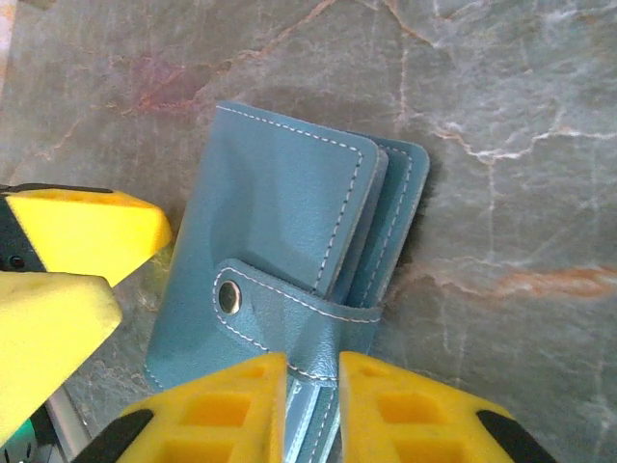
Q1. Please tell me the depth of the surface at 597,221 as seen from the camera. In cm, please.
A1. 7.4 centimeters

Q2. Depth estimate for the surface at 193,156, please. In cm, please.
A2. 16.5 centimeters

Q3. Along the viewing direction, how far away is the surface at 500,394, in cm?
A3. 8.3 centimeters

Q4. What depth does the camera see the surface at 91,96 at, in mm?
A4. 244 millimeters

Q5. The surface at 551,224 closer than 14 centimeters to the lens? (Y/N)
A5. Y

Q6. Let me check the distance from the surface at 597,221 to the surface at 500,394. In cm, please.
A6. 4.2 centimeters

